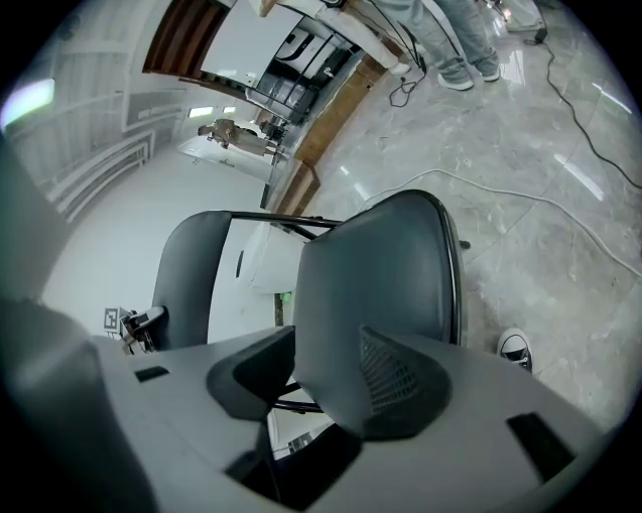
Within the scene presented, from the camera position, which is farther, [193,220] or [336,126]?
[336,126]

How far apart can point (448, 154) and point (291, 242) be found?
3.550ft

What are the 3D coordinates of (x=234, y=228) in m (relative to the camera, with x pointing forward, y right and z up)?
(1.796, -1.118, 0.359)

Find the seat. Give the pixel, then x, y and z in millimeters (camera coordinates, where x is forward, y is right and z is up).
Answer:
(373,282), at (215, 77, -39)

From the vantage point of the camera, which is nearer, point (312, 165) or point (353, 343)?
point (353, 343)

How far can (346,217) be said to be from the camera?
0.991 metres

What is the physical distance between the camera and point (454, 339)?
11.1cm

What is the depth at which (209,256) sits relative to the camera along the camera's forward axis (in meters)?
0.333

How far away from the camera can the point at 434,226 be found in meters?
0.154

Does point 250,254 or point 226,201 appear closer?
point 250,254

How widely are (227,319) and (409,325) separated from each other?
4.784 feet

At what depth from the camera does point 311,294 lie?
1.182 feet

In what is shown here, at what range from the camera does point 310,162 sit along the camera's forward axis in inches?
67.54

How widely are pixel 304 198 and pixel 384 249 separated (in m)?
1.506

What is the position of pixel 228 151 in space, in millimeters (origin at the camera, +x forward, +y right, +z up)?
(2831, -2196, 2458)

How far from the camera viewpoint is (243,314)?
1.283 metres

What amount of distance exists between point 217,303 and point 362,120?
2.139m

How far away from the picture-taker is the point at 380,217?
9.01 inches
